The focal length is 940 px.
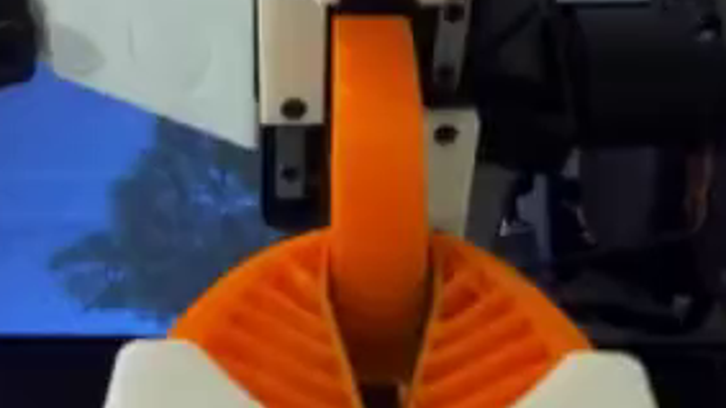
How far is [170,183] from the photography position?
2.710m

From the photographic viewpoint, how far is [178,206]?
2691 mm

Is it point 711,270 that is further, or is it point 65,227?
point 65,227

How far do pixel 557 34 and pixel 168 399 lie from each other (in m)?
0.267

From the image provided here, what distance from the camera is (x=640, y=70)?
39.1 centimetres

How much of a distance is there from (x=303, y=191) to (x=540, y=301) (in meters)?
0.141

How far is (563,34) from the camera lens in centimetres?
38.1

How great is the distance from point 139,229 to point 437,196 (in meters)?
2.455

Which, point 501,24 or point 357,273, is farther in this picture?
point 501,24

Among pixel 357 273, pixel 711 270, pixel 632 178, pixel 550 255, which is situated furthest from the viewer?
pixel 632 178

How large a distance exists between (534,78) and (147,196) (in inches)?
95.57

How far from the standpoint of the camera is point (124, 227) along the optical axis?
266.1 centimetres

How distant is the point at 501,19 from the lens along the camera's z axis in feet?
1.108

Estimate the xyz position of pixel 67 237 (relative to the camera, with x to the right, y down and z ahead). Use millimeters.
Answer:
(-829, 94, 2639)

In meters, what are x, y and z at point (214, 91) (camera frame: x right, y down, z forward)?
(-0.048, -0.036, 0.302)

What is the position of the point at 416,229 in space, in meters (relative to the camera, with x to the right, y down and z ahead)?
(0.010, 0.005, 0.176)

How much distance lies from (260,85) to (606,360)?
16.8cm

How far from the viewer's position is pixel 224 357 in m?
0.163

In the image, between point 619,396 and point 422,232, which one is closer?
point 619,396

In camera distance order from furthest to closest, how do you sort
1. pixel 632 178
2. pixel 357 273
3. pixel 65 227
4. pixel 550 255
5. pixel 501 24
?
pixel 65 227 > pixel 632 178 > pixel 550 255 > pixel 501 24 > pixel 357 273

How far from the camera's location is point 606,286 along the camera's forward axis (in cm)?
163.0

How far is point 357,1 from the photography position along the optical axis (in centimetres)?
22.6
